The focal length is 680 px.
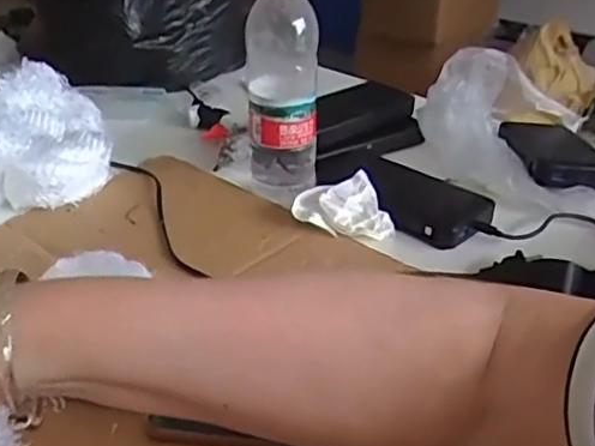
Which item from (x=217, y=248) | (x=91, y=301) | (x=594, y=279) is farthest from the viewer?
(x=217, y=248)

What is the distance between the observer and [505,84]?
2.453ft

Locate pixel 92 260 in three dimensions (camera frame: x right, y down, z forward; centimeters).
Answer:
(-14.2, 2.6, 46.4)

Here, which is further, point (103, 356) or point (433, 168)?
point (433, 168)

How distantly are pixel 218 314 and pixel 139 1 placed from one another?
2.255ft

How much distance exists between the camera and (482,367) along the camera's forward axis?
28.0 centimetres

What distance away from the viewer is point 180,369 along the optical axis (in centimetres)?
25.9

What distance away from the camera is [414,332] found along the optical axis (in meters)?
0.28

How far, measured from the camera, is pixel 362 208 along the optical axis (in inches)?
24.11

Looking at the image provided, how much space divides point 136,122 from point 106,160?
184 millimetres

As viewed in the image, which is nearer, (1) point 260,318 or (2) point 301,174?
(1) point 260,318

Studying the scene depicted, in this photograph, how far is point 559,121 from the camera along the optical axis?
0.76 meters

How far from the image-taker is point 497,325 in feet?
0.92

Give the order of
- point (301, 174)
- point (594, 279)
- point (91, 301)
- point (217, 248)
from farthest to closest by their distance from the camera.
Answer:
point (301, 174) → point (217, 248) → point (594, 279) → point (91, 301)

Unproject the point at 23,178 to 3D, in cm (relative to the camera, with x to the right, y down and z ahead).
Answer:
(-25.8, -4.2, 62.3)

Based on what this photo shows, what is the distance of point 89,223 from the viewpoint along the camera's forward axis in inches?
24.32

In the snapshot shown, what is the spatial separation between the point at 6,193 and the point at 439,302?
491 millimetres

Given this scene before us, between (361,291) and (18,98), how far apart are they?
60.8cm

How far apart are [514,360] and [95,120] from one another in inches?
24.21

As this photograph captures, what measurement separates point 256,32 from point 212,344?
1.310ft

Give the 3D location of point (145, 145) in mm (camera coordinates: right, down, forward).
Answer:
(-192, -98, 847)

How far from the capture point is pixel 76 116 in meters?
0.76

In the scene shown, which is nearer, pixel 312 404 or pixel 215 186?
pixel 312 404
